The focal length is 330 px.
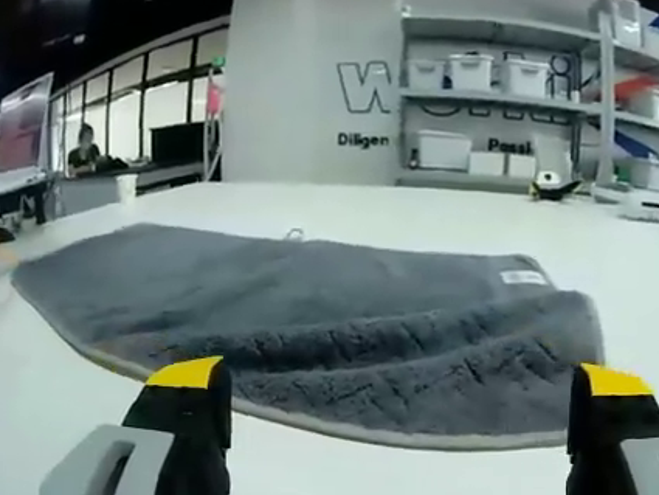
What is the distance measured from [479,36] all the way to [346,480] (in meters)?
2.75

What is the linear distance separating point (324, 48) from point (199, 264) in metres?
2.75

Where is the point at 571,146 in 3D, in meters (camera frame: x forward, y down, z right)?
(2.050, -0.809, 1.950)

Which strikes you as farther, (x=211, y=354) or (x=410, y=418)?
(x=211, y=354)

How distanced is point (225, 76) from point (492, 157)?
8.151 ft

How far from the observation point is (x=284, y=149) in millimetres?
2868

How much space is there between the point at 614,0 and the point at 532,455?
2.85 m

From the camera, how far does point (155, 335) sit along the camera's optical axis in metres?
0.23

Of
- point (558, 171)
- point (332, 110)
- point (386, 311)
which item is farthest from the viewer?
point (332, 110)

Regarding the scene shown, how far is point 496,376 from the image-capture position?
6.99 inches

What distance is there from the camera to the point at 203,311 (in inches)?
11.25

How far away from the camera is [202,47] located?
3343mm

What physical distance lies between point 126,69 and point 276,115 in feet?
10.73

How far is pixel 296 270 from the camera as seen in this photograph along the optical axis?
1.236 feet

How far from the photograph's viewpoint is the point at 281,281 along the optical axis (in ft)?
1.15

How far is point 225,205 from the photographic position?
799 mm

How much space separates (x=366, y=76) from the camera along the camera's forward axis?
2500 millimetres

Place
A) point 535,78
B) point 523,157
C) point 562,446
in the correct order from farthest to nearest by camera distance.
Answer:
point 523,157 > point 535,78 > point 562,446

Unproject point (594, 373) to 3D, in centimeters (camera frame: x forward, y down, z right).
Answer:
(7.5, 4.4, 8.3)

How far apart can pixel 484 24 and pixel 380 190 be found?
1679mm

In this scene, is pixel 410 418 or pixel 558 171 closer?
pixel 410 418

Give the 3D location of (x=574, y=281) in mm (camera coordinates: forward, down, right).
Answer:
(310, 48, 287)

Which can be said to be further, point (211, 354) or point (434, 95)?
point (434, 95)
